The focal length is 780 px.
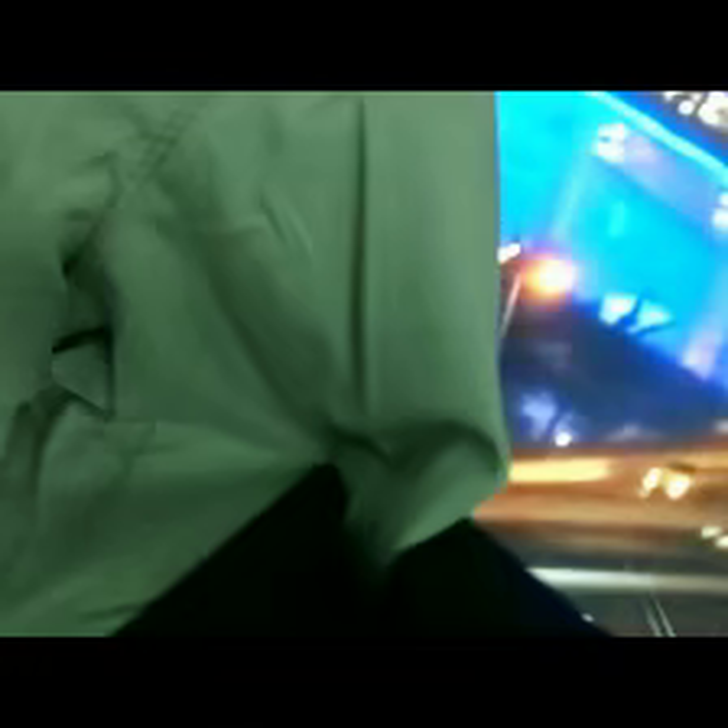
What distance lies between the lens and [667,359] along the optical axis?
20.2 centimetres

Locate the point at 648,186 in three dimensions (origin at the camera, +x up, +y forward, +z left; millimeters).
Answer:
(46, 190, -75)

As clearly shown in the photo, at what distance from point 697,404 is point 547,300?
0.049 meters

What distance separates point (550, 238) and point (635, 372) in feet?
0.138

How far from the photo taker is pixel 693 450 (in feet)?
0.683

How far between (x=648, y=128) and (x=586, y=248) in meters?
0.031

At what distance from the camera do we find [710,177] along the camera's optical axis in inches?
7.42

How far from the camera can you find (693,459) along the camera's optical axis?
0.209 meters

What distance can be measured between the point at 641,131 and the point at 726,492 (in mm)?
99

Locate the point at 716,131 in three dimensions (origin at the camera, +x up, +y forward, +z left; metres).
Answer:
(0.058, 0.186, -0.090)

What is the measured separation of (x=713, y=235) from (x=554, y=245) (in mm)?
39

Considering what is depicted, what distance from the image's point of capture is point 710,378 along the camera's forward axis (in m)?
0.203

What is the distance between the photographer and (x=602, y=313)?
0.656 feet

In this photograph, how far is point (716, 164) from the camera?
0.188 m

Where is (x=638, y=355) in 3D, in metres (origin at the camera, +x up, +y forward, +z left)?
(0.005, 0.202, -0.078)

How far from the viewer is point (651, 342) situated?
0.201m

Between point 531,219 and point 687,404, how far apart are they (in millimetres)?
65

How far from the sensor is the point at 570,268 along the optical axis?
0.197 meters
